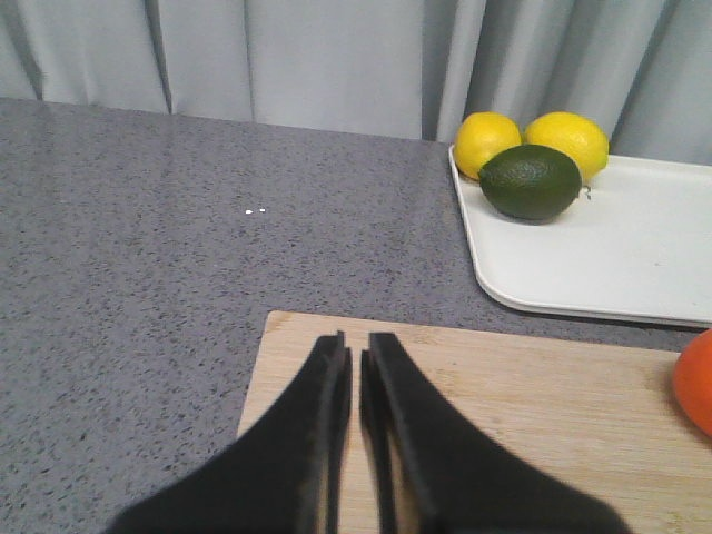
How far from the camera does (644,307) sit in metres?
0.408

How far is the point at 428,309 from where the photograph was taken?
387 millimetres

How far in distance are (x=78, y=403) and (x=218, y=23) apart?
0.393 m

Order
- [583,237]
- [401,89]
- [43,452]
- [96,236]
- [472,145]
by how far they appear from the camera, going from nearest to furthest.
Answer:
[43,452]
[96,236]
[583,237]
[472,145]
[401,89]

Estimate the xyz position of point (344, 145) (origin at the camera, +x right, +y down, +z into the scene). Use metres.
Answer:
(-0.014, -0.106, 0.593)

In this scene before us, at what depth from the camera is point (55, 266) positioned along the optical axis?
1.261 ft

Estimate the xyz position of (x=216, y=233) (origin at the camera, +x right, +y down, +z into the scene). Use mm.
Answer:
(-112, -7, 437)

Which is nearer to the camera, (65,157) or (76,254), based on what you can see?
(76,254)

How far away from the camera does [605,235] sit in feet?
1.600

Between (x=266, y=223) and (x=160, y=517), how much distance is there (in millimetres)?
406

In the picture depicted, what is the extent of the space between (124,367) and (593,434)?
266 millimetres

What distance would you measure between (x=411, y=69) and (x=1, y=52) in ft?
1.397

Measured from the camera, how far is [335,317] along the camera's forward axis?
1.138 ft

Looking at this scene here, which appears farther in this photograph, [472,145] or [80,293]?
[472,145]

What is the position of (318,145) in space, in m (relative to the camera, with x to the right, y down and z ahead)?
(-0.041, -0.104, 0.586)

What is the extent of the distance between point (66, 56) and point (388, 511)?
24.64 inches

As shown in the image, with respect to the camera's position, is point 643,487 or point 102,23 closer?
point 643,487

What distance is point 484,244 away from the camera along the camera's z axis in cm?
45.7

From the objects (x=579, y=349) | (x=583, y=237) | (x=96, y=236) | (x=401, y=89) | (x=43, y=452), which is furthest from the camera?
(x=401, y=89)

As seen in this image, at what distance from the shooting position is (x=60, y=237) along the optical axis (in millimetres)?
411

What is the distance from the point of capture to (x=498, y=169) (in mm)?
467

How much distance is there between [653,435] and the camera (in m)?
0.300

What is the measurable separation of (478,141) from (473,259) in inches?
5.72
